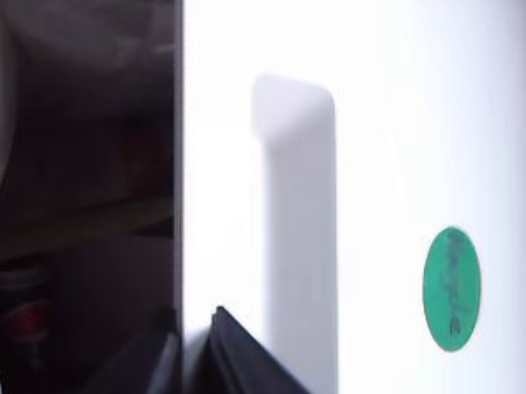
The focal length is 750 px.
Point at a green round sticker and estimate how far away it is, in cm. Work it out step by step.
Position in the image: (454, 272)
Edge pixels: (451, 228), (451, 351)
Apparent size = 351 - 228 = 123 px
Physical size ≈ 3.4 cm
Depth = focal length · physical size / apparent size = 750 · 3.4 / 123 = 20.7 cm
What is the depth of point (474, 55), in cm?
22.2
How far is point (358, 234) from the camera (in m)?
0.183
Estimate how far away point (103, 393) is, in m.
0.097
